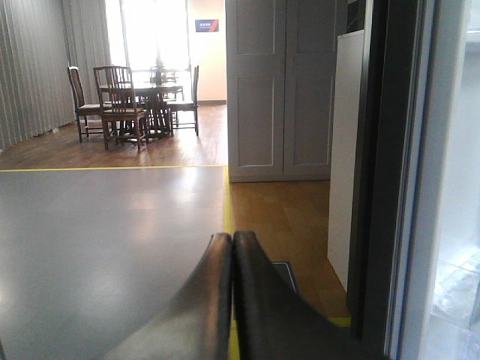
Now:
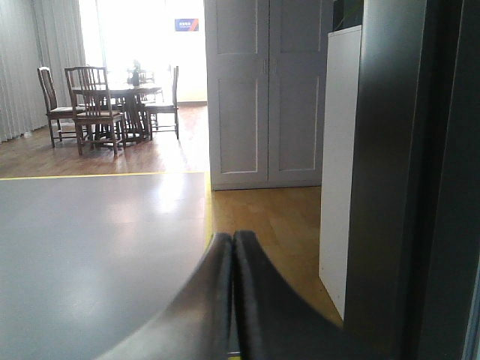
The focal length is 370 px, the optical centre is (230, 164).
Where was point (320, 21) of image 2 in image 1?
[335, 21]
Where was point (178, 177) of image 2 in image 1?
[197, 170]
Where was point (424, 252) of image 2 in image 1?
[371, 184]
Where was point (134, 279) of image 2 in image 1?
[160, 256]
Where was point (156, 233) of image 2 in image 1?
[178, 219]
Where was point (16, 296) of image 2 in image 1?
[57, 268]
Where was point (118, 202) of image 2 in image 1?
[143, 192]
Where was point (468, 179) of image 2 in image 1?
[394, 134]
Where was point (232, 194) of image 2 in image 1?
[248, 186]
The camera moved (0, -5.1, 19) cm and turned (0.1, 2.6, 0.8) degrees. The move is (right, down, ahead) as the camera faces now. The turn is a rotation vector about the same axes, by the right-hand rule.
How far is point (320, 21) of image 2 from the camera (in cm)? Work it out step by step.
Same point in image 1: (335, 21)
Lens distortion: small
With the camera's turn undone = (335, 21) rotated by (-0.1, -2.6, -0.8) degrees = (315, 22)
Shift in x = 315 − 320 = -5 px, too small to triangulate
Estimated depth ≈ 277.8 cm
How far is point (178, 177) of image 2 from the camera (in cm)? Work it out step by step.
Same point in image 1: (197, 170)
Lens distortion: small
With the camera's turn undone = (197, 170) rotated by (-0.1, -2.6, -0.8) degrees = (180, 171)
Shift in y = 171 − 177 = -6 px, too small to triangulate
Estimated depth ≈ 348.0 cm
